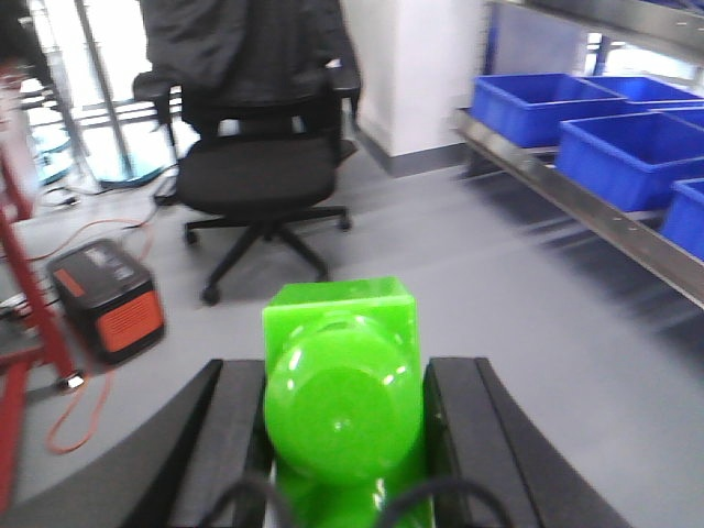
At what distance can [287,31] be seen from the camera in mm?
1732

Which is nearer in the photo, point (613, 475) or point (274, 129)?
point (613, 475)

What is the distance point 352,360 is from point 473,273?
1834mm

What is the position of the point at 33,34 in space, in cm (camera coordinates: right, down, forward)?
(-83.0, -56.4, 150.4)

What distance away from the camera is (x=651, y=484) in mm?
1250

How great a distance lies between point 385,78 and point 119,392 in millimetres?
1520

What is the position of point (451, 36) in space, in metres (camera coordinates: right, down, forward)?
(0.444, -0.787, 2.111)

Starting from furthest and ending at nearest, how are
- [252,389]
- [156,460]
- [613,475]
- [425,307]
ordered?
[425,307] > [613,475] > [252,389] > [156,460]

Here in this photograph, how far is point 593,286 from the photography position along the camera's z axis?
1796 mm

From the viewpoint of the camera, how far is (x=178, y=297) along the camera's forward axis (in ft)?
5.94

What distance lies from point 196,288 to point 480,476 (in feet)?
6.04

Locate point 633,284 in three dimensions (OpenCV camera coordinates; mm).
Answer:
(975, 145, 1801)

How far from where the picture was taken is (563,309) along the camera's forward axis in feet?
5.62

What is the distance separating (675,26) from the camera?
4.144 feet

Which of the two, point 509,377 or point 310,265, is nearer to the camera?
point 509,377

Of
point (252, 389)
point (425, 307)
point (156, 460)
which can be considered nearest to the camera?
point (156, 460)

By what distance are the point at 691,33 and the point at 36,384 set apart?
1883 millimetres

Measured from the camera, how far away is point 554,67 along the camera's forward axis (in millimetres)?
2375

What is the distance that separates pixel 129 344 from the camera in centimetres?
155.8

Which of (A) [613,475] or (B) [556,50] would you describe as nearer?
(A) [613,475]

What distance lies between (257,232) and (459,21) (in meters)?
1.12

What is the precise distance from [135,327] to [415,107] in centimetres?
138.2

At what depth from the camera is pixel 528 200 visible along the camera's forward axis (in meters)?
2.22
